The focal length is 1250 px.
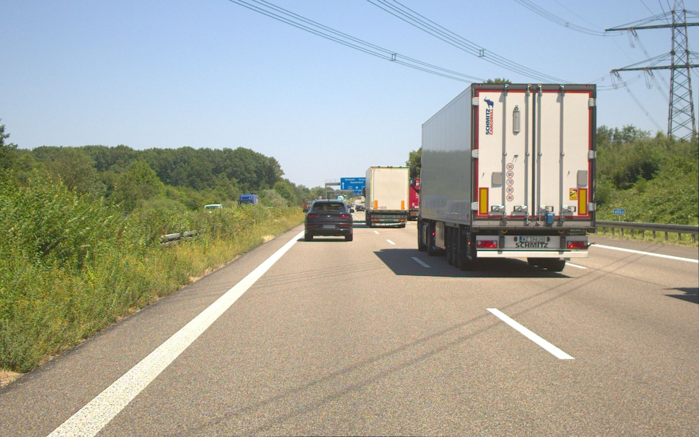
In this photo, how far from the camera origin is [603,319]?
16602 mm

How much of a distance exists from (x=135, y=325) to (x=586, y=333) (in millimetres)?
5475

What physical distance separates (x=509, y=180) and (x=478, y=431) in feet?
54.7

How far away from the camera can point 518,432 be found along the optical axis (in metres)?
8.31

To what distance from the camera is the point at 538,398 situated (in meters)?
9.71

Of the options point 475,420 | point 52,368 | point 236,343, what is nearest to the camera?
point 475,420

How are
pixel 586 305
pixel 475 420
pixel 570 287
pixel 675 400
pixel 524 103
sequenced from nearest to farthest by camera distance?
pixel 475 420 → pixel 675 400 → pixel 586 305 → pixel 570 287 → pixel 524 103

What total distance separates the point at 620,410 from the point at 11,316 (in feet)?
18.5

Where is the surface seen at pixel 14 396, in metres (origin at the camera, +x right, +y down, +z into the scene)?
(-2.60, 1.42, 9.77)

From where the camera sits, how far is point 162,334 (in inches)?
562

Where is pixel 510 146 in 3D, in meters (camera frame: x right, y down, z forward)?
(3.23, -1.33, 24.70)

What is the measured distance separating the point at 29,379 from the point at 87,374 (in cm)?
54

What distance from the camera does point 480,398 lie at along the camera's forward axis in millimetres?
9758

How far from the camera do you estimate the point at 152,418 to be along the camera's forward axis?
29.0 ft

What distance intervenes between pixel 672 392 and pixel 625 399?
2.01 feet

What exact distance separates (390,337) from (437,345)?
3.31 ft

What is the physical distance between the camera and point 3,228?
13506mm

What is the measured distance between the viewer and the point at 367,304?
18738 mm

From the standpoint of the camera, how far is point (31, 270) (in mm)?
13533

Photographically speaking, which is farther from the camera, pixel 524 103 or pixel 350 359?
pixel 524 103

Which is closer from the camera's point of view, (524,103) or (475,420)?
(475,420)

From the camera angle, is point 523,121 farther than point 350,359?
Yes

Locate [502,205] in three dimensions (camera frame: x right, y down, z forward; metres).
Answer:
(3.07, -0.16, 24.70)
